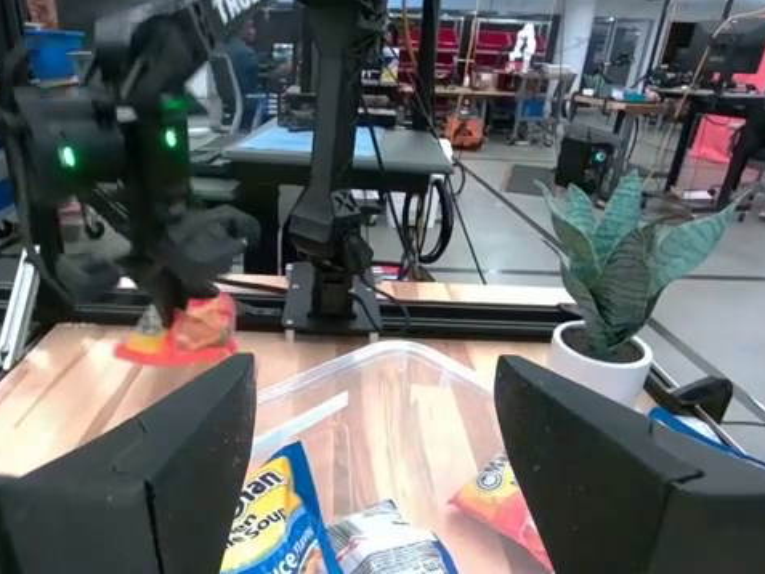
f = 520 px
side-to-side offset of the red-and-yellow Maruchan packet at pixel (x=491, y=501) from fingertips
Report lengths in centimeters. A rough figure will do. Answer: 12 cm to the right
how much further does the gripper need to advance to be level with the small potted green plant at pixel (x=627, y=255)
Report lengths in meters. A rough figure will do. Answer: Roughly 0.35 m
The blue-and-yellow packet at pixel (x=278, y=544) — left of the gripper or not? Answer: Yes
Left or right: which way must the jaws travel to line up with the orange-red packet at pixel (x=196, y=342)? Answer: Left
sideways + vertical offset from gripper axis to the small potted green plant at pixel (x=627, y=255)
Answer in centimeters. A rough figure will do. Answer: 26 cm to the right; 8 cm down
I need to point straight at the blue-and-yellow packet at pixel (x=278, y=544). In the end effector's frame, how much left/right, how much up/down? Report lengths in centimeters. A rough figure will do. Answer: 4 cm to the left; 15 cm down
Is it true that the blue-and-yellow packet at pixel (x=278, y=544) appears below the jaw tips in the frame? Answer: Yes
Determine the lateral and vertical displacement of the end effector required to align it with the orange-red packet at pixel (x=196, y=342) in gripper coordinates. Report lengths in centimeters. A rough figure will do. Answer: 14 cm to the left; 17 cm down
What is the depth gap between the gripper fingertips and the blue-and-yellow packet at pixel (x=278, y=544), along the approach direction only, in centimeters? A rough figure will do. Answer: Roughly 10 cm
